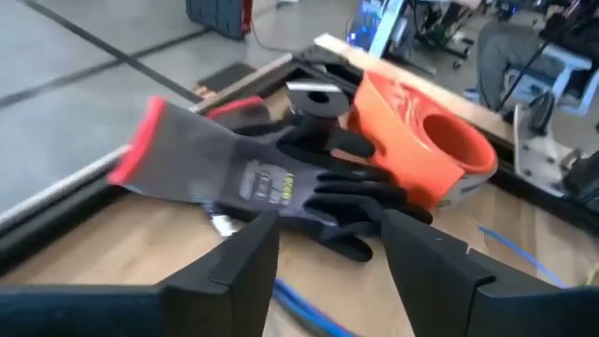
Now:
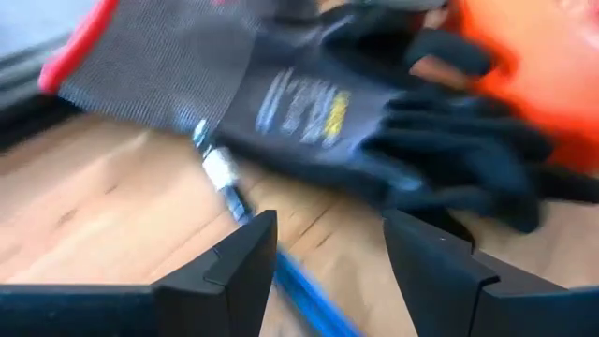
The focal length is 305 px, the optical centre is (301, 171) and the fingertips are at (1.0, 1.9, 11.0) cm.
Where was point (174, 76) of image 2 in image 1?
[189, 168]
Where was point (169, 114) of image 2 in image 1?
[188, 192]
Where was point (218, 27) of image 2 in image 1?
[215, 136]
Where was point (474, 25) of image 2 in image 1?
[362, 127]
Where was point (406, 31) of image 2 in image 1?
[325, 131]
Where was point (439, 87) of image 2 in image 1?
[346, 165]
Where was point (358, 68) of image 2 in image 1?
[298, 157]
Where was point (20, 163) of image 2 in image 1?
[92, 230]
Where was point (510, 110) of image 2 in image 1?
[388, 176]
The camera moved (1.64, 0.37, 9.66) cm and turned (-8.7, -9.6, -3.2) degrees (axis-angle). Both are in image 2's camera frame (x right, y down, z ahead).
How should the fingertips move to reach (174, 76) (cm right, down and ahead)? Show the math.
Match in image 1: (189, 168)
Lens distortion: small
Corrected for the turn = (189, 168) rotated by (8.7, 9.6, 3.2) degrees = (245, 118)
Shift in x = 245 - 174 = 71 px
Pixels from centre = 245 - 301 = -56 px
Depth = (focal length * move right - pixels from centre * move ahead) / shift = (305 * 1.64 - (-56) * 9.66) / 71 = (500.2 - (-540.96)) / 71 = 1041.16 / 71 = 14.7 cm
Right of the camera = (x - centre x) * depth / focal length = (174 - 301) * 14.7 / 305 = -6.1 cm
Down from the camera = (y - centre y) * depth / focal length = (76 - 171) * 14.7 / 305 = -4.6 cm
From the fingertips = (right, down, depth) - fingertips = (-6.1, -4.6, 14.7) - (1.0, 1.9, 11.0) = (-7.1, -6.5, 3.7) cm
Between the fingers? no
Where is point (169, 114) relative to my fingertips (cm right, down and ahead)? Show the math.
Match in image 1: (188, 192)
Lens distortion: small
Corrected for the turn = (188, 192) rotated by (8.7, 9.6, 3.2) degrees = (243, 141)
Shift in x = 243 - 169 = 74 px
Pixels from centre = 243 - 301 = -58 px
Depth = (focal length * move right - pixels from centre * move ahead) / shift = (305 * 1.64 - (-58) * 9.66) / 74 = (500.2 - (-560.28)) / 74 = 1060.48 / 74 = 14.3 cm
Right of the camera = (x - centre x) * depth / focal length = (169 - 301) * 14.3 / 305 = -6.2 cm
Down from the camera = (y - centre y) * depth / focal length = (114 - 171) * 14.3 / 305 = -2.7 cm
From the fingertips = (right, down, depth) - fingertips = (-6.2, -2.7, 14.3) - (1.0, 1.9, 11.0) = (-7.2, -4.6, 3.3) cm
Between the fingers? no
